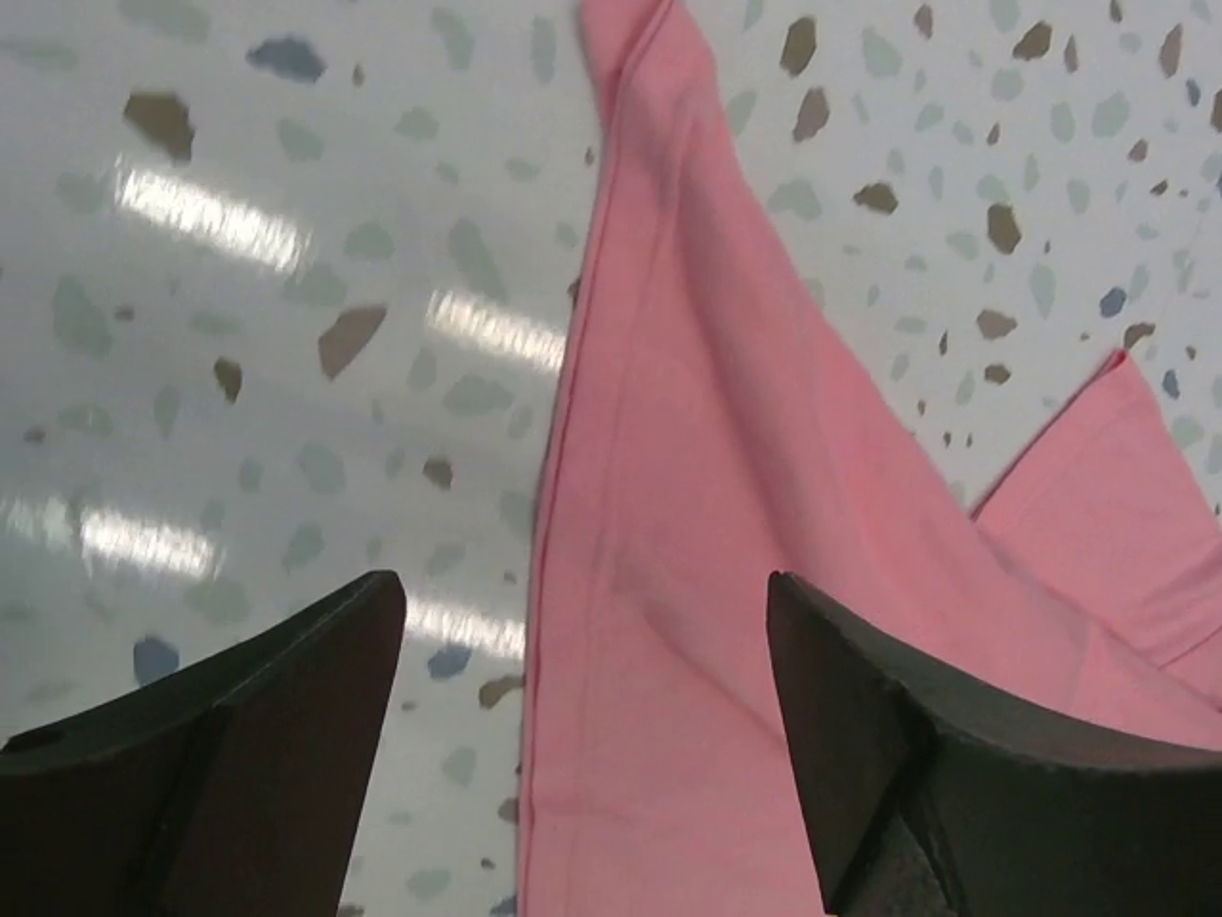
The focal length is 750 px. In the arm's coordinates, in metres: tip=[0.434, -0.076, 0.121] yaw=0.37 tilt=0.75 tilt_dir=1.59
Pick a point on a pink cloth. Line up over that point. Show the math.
Pink cloth: pixel (728, 447)
Spot straight below the gripper: (497, 491)
Offset right in the image ~ 0.085 m
Offset up in the image ~ 0.012 m
Image right, in the arm's axes = (cos(yaw), sin(yaw)) = (cos(0.37), sin(0.37)) = (0.932, 0.362)
Image up, in the arm's axes = (-sin(yaw), cos(yaw)) = (-0.362, 0.932)
Move = offset right * image right + offset up * image up = 0.085 * (0.932, 0.362) + 0.012 * (-0.362, 0.932) = (0.075, 0.042) m
Goal = tip + move = (0.434, -0.076) + (0.075, 0.042) = (0.509, -0.034) m
Length of the move = sqrt(0.075**2 + 0.042**2) = 0.086 m
Lined up before moving (within 0.02 m)? 0.086 >= 0.02, so no
